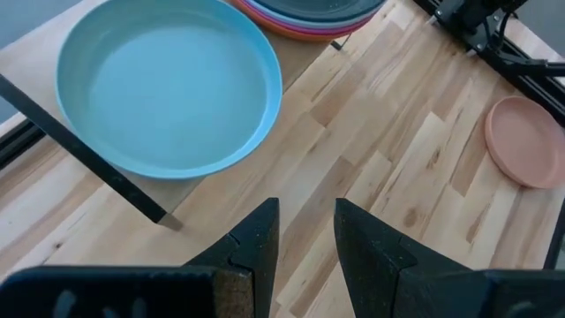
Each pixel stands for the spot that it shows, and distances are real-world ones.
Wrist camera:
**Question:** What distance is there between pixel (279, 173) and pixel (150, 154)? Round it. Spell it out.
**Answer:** Twenty-one centimetres.

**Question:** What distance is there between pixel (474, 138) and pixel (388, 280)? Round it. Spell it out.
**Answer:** Fifty-nine centimetres.

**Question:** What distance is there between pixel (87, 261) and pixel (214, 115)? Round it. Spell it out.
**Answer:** Twenty-four centimetres.

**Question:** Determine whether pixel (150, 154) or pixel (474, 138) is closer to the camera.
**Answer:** Pixel (150, 154).

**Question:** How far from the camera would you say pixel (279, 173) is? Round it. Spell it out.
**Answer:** Forty-three centimetres.

